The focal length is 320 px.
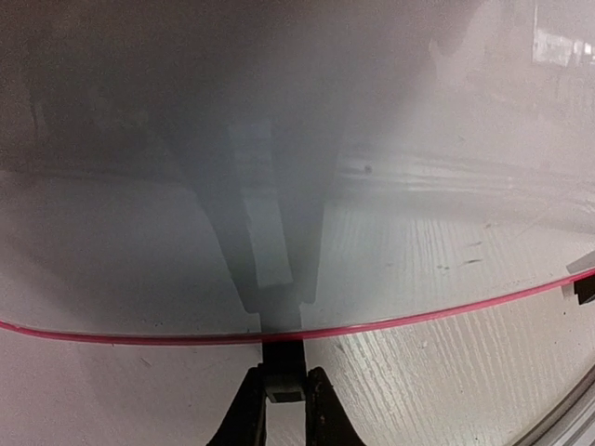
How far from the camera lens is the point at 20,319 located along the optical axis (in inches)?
4.31

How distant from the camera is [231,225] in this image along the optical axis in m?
0.113

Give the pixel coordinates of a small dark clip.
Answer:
(280,357)

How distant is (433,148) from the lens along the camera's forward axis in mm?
116

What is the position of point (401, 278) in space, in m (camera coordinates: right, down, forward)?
(0.044, 0.024, 0.118)

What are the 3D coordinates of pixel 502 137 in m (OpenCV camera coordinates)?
(0.096, -0.036, 0.118)

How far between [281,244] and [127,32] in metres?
0.098

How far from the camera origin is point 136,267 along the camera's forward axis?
11.4 centimetres

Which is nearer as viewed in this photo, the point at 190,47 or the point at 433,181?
the point at 190,47

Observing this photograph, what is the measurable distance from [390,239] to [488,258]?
50 mm

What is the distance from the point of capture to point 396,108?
0.111 metres

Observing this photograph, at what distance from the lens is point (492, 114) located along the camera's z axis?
4.52 inches

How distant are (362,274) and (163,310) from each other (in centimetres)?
7.9

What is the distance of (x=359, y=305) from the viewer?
0.117 metres

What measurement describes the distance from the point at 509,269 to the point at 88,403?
0.203 m

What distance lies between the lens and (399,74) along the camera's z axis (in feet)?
0.353
